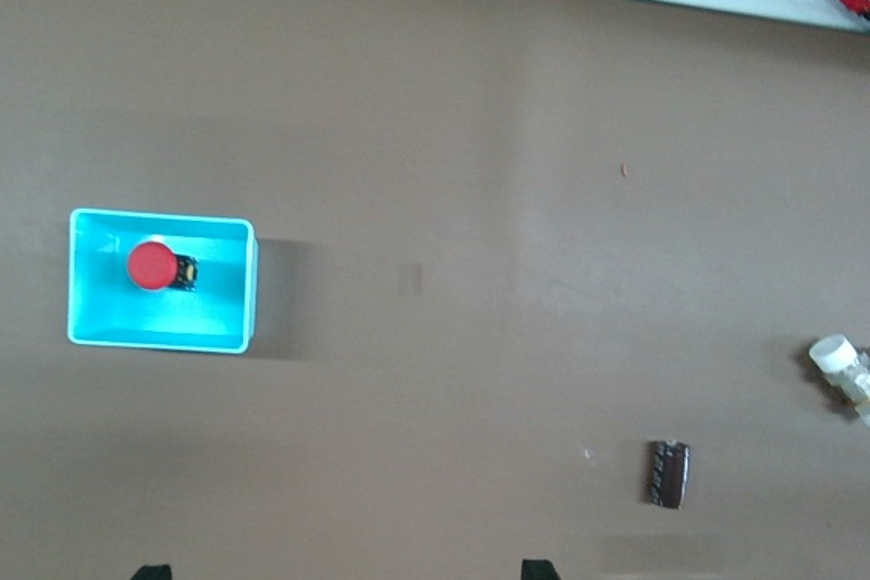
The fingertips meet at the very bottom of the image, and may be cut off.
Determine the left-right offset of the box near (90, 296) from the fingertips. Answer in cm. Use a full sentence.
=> The horizontal offset in the image from the tool tip to the box near (90, 296) is 24.1 centimeters to the left.
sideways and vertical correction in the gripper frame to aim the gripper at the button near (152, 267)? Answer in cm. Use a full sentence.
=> To center the button near (152, 267) on the tool axis, the gripper moves 17.6 centimeters to the left and 10.4 centimeters up.
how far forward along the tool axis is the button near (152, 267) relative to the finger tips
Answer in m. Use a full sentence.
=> For the fingertips to be even with the button near (152, 267), the arm must advance 0.311 meters.
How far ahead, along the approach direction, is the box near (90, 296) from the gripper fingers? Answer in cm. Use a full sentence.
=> Depth-wise, along the approach, the box near (90, 296) lies in front of the fingers by 33.8 centimeters.
